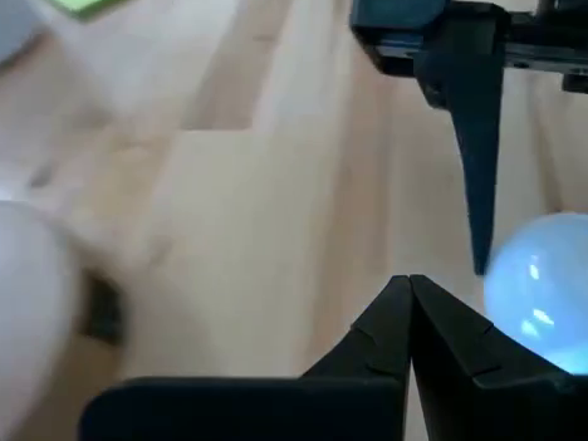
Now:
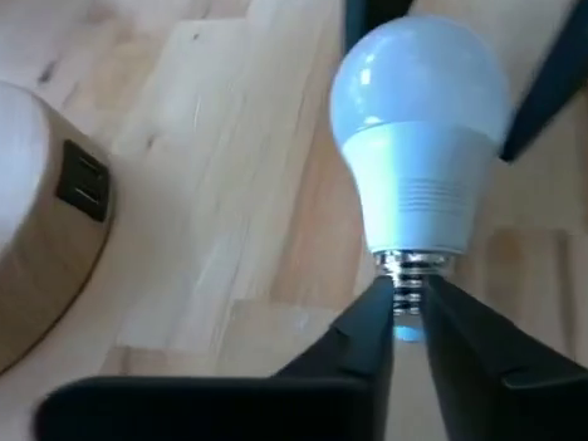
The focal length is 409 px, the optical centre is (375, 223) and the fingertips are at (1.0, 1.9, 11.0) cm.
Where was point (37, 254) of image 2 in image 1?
[58, 395]
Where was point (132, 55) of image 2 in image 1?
[133, 163]
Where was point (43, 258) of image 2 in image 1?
[64, 398]
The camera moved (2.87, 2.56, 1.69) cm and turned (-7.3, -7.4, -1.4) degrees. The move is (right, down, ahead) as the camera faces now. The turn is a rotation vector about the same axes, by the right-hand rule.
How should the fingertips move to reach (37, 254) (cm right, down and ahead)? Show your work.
In image 1: (58, 395)
Lens distortion: small
Without the rotation = (58, 395) rotated by (7.3, 7.4, 1.4) degrees = (143, 319)
Disparity in x = 143 - 37 = 106 px
Pixels from centre = 143 - 375 = -232 px
Depth = (focal length * move right - pixels from centre * move ahead) / disparity = (409 * 2.87 - (-232) * 1.69) / 106 = (1173.83 - (-392.08)) / 106 = 1565.91 / 106 = 14.8 cm
Right of the camera ≈ -12.5 cm
Down from the camera ≈ 1.1 cm
Offset = (right, down, depth) - fingertips = (-12.5, 1.1, 14.8) - (1.0, 1.9, 11.0) = (-13.5, -0.8, 3.8) cm
Would the fingertips close on that exact spot? no
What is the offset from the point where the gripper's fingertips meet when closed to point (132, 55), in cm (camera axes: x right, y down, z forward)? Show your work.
In image 1: (133, 163)
Lens distortion: small
Without the rotation = (133, 163) rotated by (7.3, 7.4, 1.4) degrees = (196, 109)
Disparity in x = 196 - 132 = 64 px
Pixels from centre = 196 - 375 = -179 px
Depth = (focal length * move right - pixels from centre * move ahead) / disparity = (409 * 2.87 - (-179) * 1.69) / 64 = (1173.83 - (-302.51)) / 64 = 1476.34 / 64 = 23.1 cm
Right of the camera ≈ -14.0 cm
Down from the camera ≈ -9.6 cm
Offset = (right, down, depth) - fingertips = (-14.0, -9.6, 23.1) - (1.0, 1.9, 11.0) = (-15.0, -11.5, 12.1) cm
Would the fingertips close on that exact spot? no
